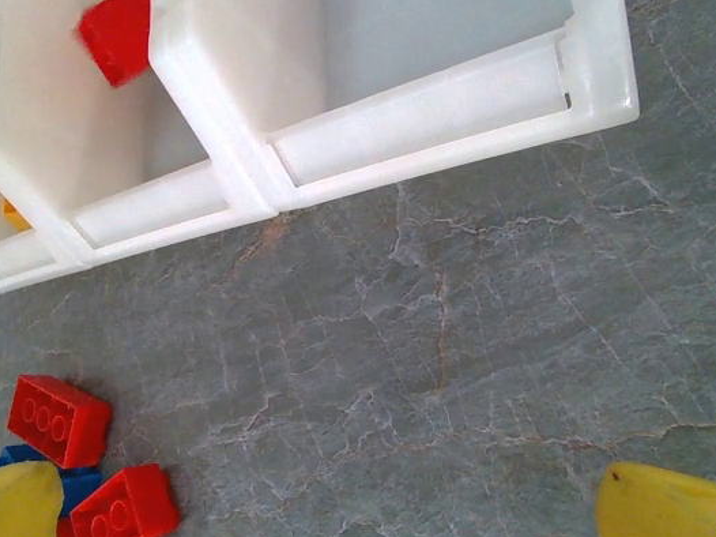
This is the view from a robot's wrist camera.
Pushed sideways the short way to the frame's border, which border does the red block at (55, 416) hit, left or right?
left
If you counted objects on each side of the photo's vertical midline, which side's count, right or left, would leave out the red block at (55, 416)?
right
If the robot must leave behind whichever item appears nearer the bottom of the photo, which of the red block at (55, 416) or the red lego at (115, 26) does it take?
the red lego
